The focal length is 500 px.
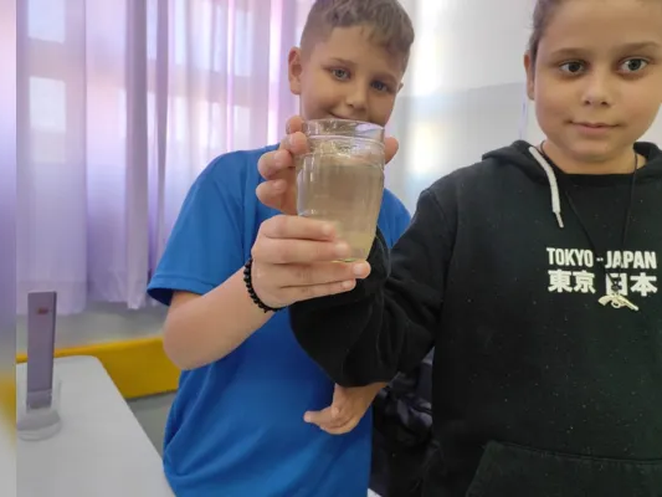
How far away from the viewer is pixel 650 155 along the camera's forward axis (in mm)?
284

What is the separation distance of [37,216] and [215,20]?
1.09 ft

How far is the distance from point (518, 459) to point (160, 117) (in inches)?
23.5

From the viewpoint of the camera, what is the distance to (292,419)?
16.3 inches

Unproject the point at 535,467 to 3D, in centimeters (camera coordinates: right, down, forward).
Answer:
(14, 15, 34)

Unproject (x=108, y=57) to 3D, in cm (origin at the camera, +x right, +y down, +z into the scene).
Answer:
(-30, -25, 68)

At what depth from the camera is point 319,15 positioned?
1.34 ft

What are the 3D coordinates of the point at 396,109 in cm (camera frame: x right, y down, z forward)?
(6, -12, 42)

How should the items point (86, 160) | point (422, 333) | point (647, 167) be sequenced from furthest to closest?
point (86, 160) → point (422, 333) → point (647, 167)

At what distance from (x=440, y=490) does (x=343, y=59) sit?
13.3 inches

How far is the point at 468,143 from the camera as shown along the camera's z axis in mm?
430

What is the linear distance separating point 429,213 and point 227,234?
0.52 ft

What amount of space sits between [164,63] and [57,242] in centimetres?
29

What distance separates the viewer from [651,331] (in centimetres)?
30

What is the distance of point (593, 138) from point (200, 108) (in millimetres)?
507

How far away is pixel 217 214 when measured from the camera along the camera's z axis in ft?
1.33

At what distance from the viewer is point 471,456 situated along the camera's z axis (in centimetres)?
36

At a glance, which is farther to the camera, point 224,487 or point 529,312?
point 224,487

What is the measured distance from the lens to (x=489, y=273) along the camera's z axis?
35 centimetres

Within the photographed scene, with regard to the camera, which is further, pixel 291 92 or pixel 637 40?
pixel 291 92

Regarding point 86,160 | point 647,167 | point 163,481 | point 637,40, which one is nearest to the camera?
point 637,40

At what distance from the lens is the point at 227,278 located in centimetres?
37

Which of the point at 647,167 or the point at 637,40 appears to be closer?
the point at 637,40
